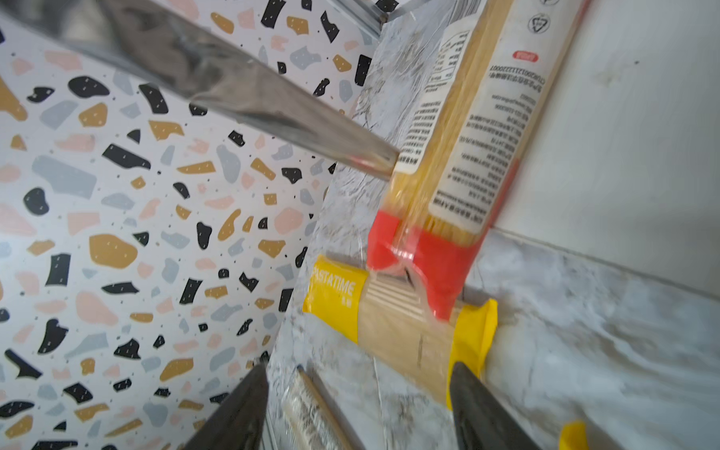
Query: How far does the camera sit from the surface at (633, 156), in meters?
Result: Looks like 0.126 m.
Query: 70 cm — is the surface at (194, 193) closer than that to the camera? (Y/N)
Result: Y
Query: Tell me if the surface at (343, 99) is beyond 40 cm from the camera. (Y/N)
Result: Y
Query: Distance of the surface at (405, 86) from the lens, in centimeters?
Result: It's about 39.4 cm away.
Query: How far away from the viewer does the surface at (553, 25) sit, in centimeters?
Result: The surface at (553, 25) sits about 14.9 cm away.
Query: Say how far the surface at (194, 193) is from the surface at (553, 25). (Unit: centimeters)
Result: That's roughly 52.7 cm.
